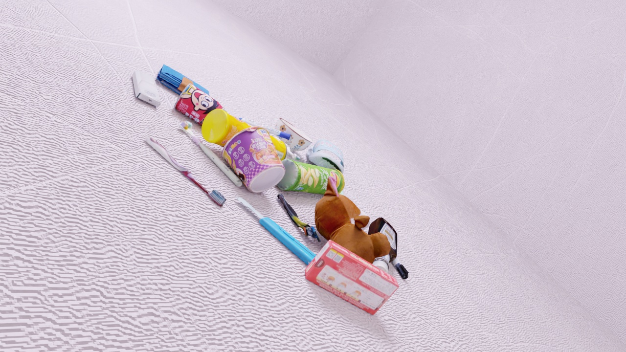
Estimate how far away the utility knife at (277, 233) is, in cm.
81.4
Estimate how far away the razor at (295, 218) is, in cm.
91.0
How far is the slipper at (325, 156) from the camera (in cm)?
127.7
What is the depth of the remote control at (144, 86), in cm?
96.4
